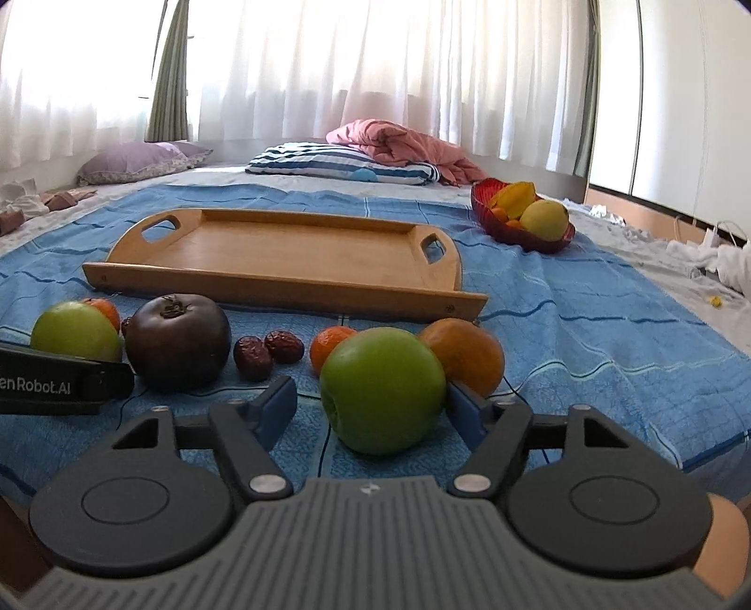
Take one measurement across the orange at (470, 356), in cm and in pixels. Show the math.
Real size: about 5.1 cm
Opposite edges: (421, 330), (503, 374)
Apparent size = sqrt((503 - 421)^2 + (374 - 330)^2) = 93 px
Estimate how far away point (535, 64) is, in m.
1.425
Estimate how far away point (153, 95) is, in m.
1.278
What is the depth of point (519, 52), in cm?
140.3
